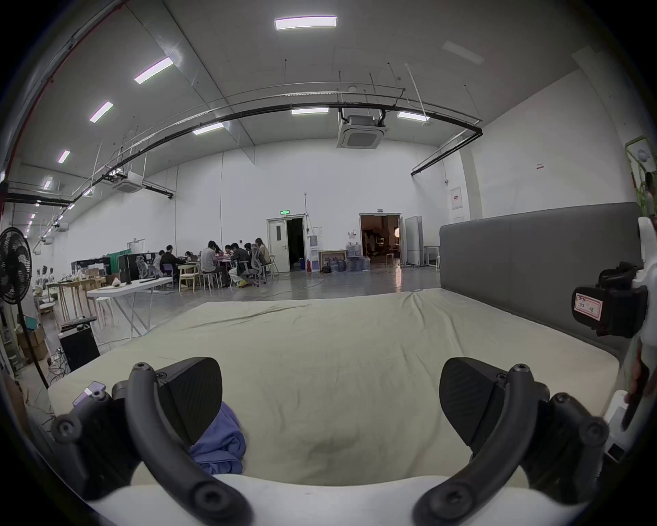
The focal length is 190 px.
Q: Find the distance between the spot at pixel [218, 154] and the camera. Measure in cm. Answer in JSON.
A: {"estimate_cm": 663.0}
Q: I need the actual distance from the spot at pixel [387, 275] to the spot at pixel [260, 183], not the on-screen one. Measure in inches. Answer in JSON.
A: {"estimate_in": 225.1}
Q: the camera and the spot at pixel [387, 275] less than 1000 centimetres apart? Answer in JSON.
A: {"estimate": true}
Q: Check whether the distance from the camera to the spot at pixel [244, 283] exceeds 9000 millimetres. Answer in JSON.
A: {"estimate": false}
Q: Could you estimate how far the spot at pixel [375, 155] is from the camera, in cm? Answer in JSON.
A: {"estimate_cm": 699.6}
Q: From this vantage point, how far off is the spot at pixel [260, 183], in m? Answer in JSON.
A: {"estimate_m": 6.875}
